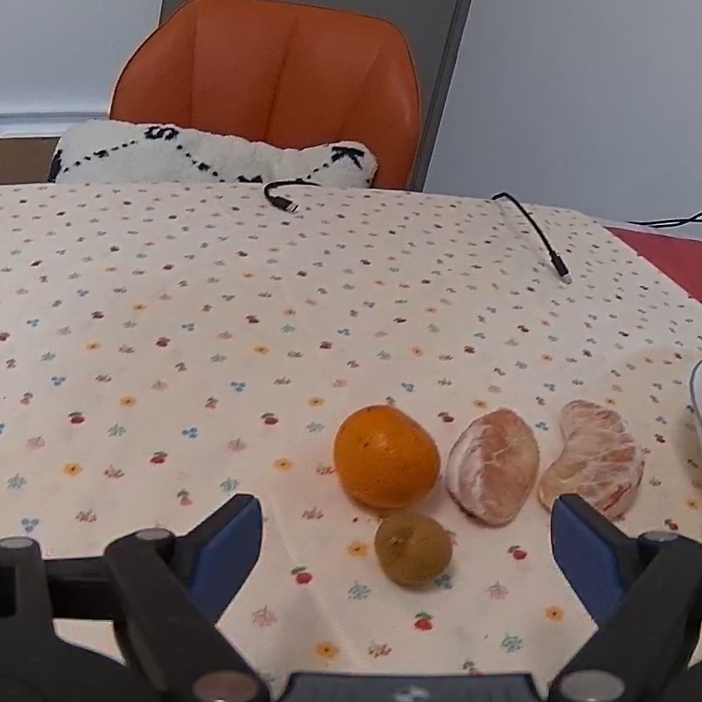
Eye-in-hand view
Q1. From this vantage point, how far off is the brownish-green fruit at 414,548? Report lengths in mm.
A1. About 210mm.

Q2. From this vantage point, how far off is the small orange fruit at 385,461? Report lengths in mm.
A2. About 231mm.

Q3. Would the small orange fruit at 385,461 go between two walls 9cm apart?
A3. Yes

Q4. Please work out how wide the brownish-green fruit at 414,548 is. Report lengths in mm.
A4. About 28mm across.

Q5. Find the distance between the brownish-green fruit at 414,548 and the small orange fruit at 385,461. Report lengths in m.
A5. ~0.037m

